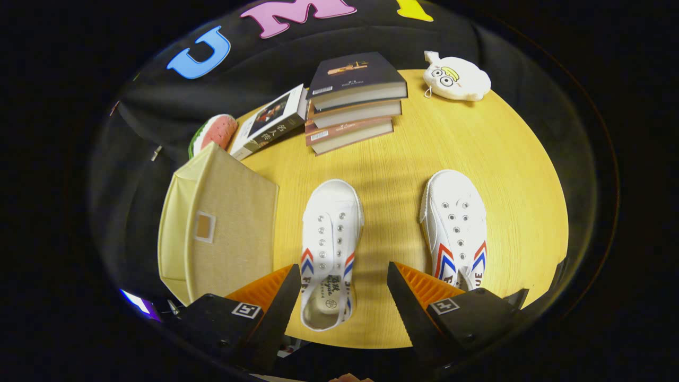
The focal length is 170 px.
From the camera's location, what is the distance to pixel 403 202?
259mm

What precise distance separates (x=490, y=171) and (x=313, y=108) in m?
0.358

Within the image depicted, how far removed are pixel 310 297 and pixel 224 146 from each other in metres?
0.627

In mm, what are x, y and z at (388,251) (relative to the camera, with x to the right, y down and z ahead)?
(64, 89, 238)

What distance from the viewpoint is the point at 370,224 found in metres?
0.264

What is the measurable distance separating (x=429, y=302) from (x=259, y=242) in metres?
0.282

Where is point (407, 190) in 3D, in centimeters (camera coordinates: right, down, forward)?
(10.0, -1.4, 26.4)

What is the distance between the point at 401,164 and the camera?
0.286 metres

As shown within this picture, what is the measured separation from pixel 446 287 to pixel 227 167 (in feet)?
1.005

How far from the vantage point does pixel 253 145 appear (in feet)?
1.317

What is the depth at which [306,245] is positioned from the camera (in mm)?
234

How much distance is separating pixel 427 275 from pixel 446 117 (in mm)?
366

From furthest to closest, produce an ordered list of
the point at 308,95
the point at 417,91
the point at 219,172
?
the point at 417,91 → the point at 308,95 → the point at 219,172

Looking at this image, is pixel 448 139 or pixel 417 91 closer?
pixel 448 139

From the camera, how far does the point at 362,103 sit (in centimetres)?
26.2

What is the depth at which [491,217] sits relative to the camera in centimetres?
19.7

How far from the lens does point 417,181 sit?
265 mm

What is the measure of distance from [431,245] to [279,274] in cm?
17.6

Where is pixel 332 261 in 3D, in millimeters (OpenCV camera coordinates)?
(-15, 93, 209)

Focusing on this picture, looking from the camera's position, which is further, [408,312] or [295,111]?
[295,111]

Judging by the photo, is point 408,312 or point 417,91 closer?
point 408,312

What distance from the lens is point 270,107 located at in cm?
41.8

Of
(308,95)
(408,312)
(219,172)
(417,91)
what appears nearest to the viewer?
(408,312)
